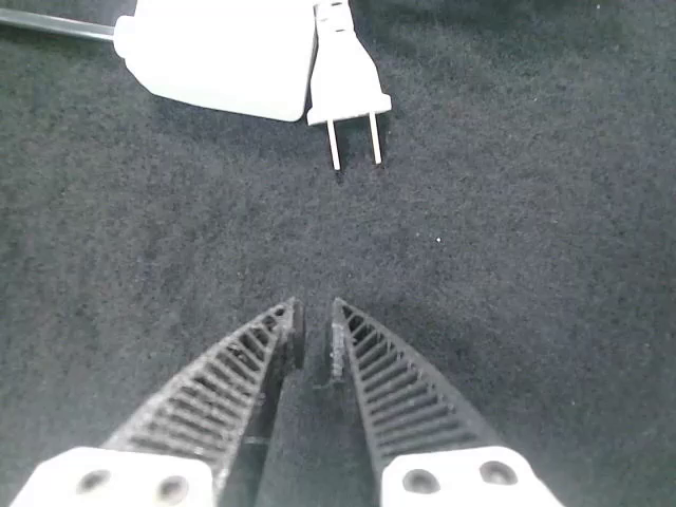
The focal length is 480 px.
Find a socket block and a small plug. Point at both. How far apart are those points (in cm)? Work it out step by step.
Socket block: at (217, 48), depth ≈ 13.2 cm
Small plug: at (348, 89), depth ≈ 13.7 cm
Offset in the image plane ≈ 3.7 cm
Depth offset = 13.7 - 13.2 = 0.5 cm
Total distance = √(offset in the image plane² + depth offset²) = √(3.7² + 0.5²) = 3.7 cm
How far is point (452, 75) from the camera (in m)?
0.15
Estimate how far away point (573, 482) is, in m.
0.14
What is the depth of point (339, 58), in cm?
13.8
